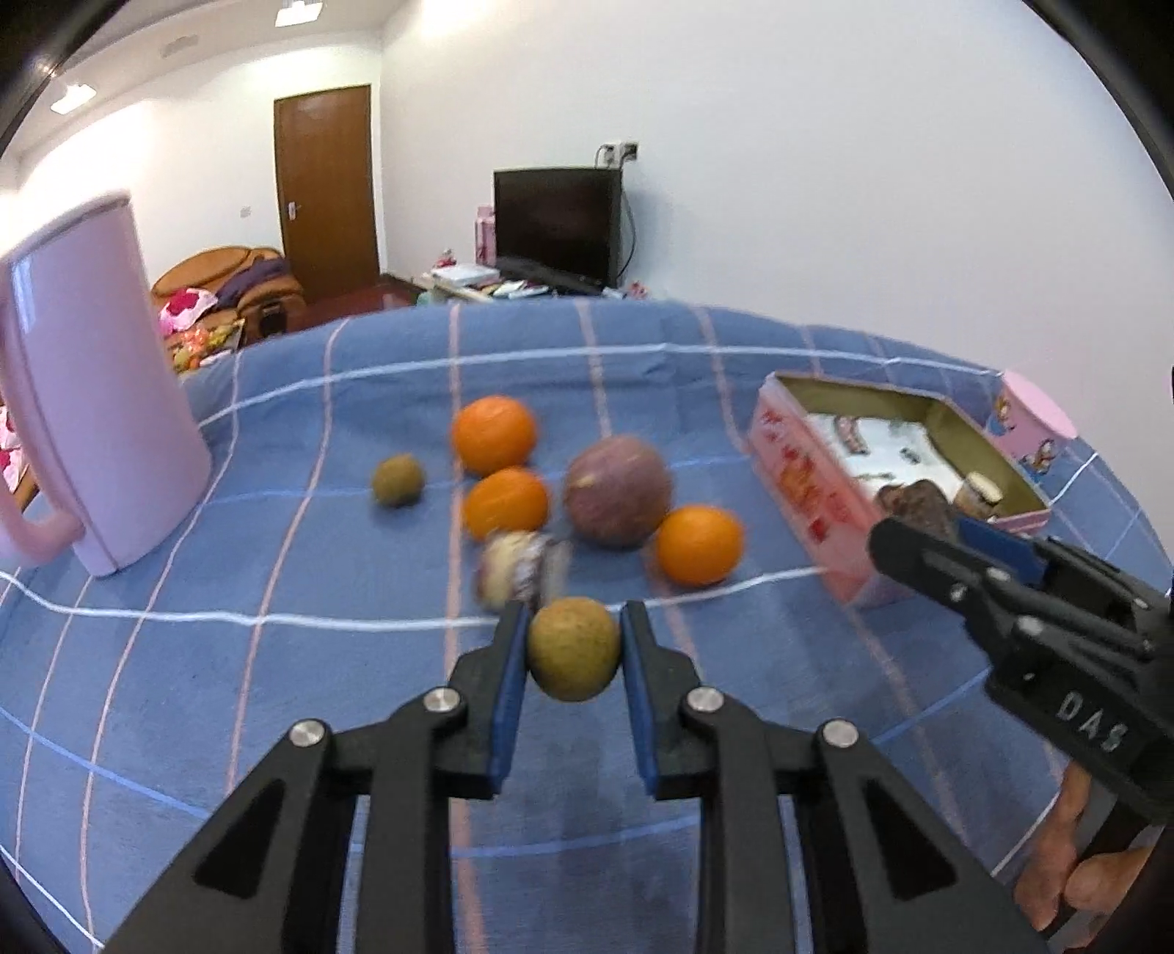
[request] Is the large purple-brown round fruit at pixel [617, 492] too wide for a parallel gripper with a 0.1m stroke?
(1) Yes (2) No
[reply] (2) No
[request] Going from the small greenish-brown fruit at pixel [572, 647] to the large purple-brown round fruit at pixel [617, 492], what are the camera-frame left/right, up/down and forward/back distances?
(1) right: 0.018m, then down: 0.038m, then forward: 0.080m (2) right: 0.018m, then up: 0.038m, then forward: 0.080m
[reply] (2) right: 0.018m, then up: 0.038m, then forward: 0.080m
